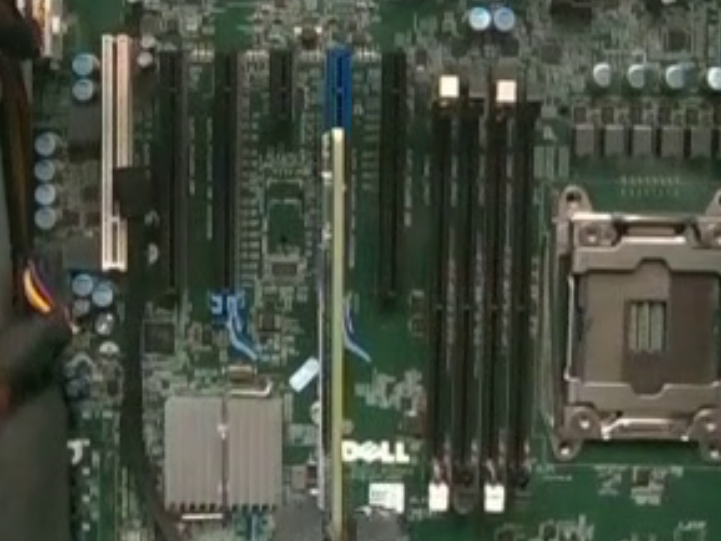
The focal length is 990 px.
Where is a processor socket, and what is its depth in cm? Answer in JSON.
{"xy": [652, 285], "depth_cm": 36.6}
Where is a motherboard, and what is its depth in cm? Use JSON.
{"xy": [485, 233], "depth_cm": 36.9}
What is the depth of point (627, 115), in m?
0.365
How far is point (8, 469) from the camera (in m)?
0.291
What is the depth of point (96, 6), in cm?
37.2
